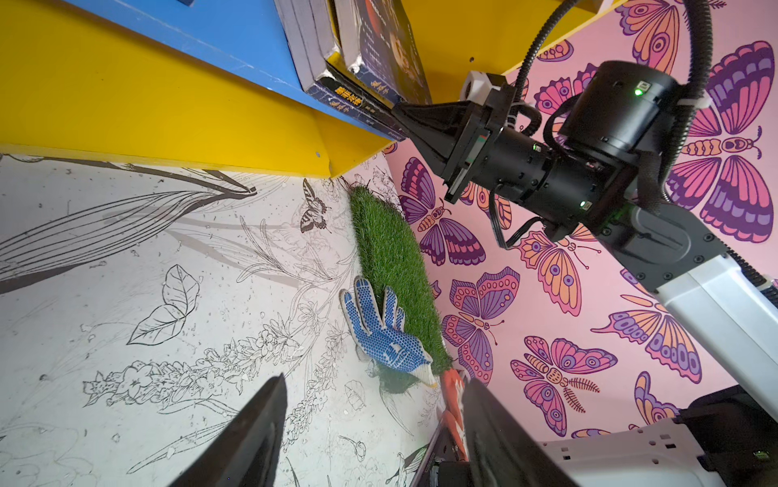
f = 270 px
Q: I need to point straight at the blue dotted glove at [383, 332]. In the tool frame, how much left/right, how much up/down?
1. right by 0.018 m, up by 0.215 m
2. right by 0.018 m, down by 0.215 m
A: 2.
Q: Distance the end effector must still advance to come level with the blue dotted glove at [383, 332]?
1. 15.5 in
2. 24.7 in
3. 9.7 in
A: 3.
